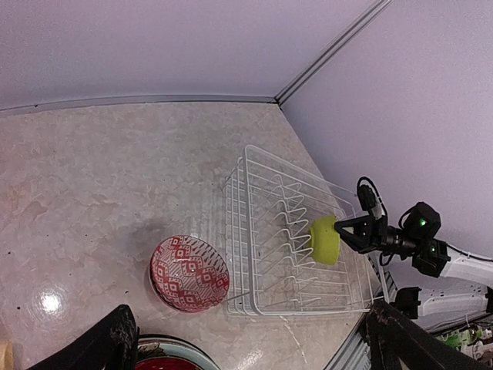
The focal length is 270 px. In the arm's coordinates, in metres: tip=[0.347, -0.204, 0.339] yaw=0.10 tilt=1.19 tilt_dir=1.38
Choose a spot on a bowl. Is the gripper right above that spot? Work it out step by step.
Bowl: at (189, 271)
Going straight down, the gripper lands at: (115, 339)
Offset right in the image ≈ 0.096 m
Offset up in the image ≈ 0.122 m
Image right, in the arm's axes = (cos(yaw), sin(yaw)) = (cos(0.10), sin(0.10)) = (0.995, 0.100)
Image up, in the arm's axes = (-sin(yaw), cos(yaw)) = (-0.100, 0.995)
Move = offset right · image right + offset up · image up = 0.096 · (0.995, 0.100) + 0.122 · (-0.100, 0.995) = (0.083, 0.131) m
Target = tip + move = (0.347, -0.204) + (0.083, 0.131) = (0.430, -0.073) m
Length of the move = √(0.083² + 0.131²) = 0.155 m
Lined up (within 0.02 m)? 0.155 ≥ 0.02, so no
